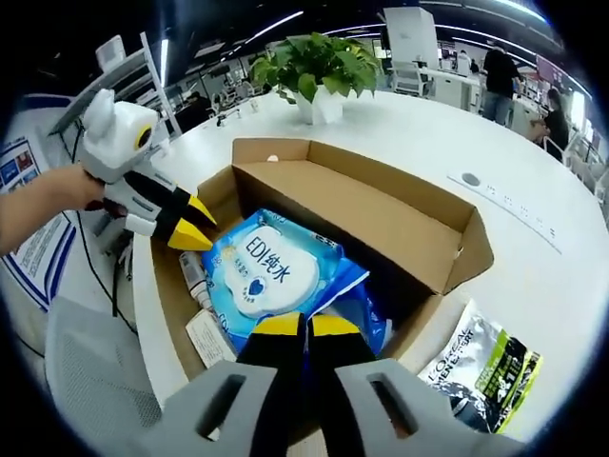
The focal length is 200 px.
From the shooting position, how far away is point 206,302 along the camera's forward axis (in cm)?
19.4

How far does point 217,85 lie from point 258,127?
20.471ft

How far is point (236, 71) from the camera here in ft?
15.486

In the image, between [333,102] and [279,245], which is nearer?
[279,245]

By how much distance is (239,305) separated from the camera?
0.146 m

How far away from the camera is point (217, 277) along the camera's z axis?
0.587 feet

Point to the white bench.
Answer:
(533, 257)

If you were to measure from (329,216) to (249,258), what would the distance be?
80mm

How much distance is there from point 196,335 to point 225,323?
1.15 inches

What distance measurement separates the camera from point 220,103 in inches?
189.49

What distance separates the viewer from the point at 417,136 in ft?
1.332

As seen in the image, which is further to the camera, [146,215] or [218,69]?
[218,69]

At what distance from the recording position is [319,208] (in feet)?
0.559

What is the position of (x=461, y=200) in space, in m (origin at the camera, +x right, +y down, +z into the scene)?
(0.187, -0.029, 0.185)

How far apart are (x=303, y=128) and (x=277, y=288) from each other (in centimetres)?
54.6

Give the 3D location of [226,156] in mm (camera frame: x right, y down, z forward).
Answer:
(-236, -206, 548)

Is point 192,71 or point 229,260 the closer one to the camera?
point 229,260

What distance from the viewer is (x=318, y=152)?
0.341m
